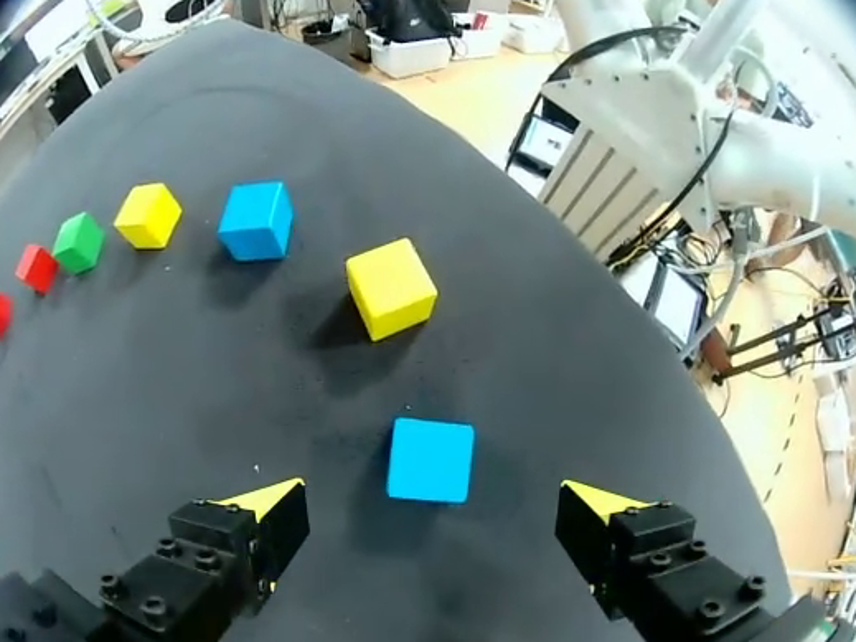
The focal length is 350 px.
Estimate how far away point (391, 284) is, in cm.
14.0
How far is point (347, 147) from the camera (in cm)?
19.7
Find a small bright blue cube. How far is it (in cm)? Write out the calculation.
Location: (432, 451)
Opposite edges: (391, 456), (470, 465)
Apparent span = √((470 − 391)² + (465 − 456)²) = 80 px
True span ≈ 2.9 cm
Depth = focal length × true span / apparent span = 350 × 2.9 / 80 = 12.7 cm
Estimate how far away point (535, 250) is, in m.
0.192
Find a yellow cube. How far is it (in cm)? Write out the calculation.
Location: (391, 286)
Opposite edges: (356, 302), (426, 273)
Apparent span = √((426 − 356)² + (302 − 273)²) = 76 px
True span ≈ 3.2 cm
Depth = focal length × true span / apparent span = 350 × 3.2 / 76 = 14.7 cm
